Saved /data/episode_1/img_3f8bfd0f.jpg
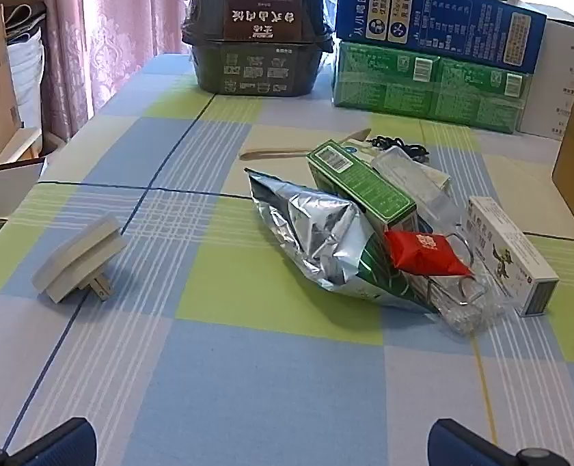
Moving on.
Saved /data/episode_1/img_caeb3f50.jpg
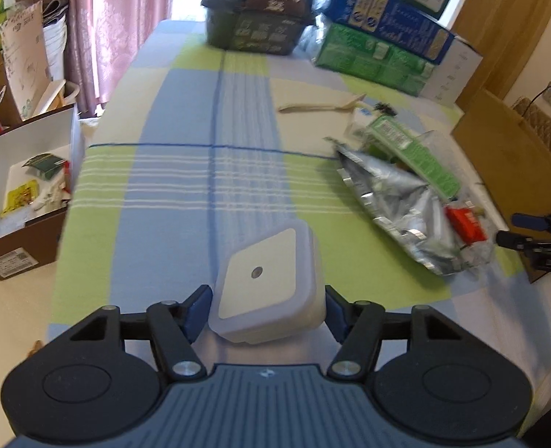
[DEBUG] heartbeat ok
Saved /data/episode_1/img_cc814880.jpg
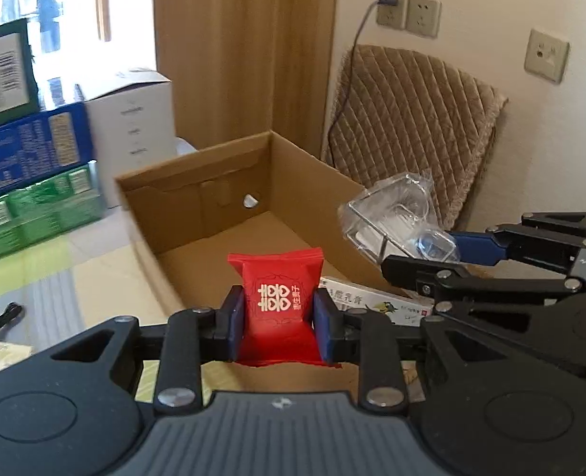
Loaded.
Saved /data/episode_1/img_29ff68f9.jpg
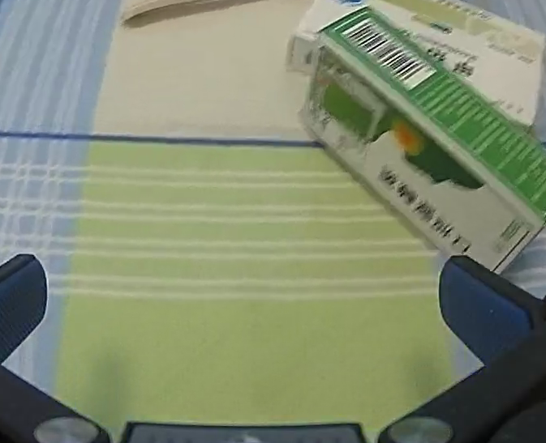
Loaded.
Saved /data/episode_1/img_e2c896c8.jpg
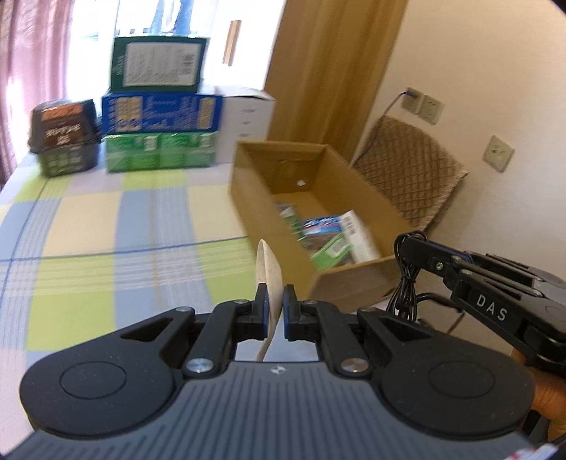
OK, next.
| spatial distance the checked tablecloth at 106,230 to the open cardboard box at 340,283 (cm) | 39.7 |
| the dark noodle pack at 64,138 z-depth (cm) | 40.5 |
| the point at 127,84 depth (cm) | 41.2 |
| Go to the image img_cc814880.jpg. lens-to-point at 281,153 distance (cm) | 44.2 |
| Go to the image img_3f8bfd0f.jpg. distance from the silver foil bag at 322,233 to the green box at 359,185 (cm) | 5.3 |
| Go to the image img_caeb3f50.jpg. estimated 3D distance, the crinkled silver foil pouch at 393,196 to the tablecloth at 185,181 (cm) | 18.5 |
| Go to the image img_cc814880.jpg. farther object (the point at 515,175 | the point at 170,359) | point at 515,175 |
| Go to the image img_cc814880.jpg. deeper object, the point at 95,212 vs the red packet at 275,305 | point at 95,212 |
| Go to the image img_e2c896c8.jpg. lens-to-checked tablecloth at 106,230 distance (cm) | 39.8 |
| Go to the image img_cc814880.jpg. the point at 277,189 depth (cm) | 48.5 |
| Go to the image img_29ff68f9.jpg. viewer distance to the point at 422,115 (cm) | 21.1 |
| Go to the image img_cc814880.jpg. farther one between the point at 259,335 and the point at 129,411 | point at 259,335 |
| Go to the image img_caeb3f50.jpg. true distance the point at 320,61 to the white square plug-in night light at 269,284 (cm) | 44.4 |
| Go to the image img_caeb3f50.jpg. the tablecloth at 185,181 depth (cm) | 21.9 |
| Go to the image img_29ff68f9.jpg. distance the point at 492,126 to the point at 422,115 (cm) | 2.8 |
